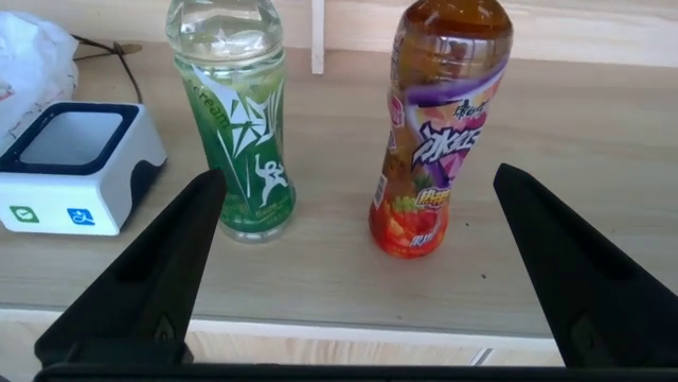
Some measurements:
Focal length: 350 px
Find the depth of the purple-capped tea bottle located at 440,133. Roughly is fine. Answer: 0.19 m
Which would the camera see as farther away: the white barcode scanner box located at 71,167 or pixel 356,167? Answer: pixel 356,167
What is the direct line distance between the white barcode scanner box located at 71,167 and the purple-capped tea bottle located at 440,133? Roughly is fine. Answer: 0.27 m
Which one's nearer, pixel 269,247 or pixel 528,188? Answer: pixel 528,188
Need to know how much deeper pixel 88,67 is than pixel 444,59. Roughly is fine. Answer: 0.37 m
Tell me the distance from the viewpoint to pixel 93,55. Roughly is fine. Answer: 0.57 m
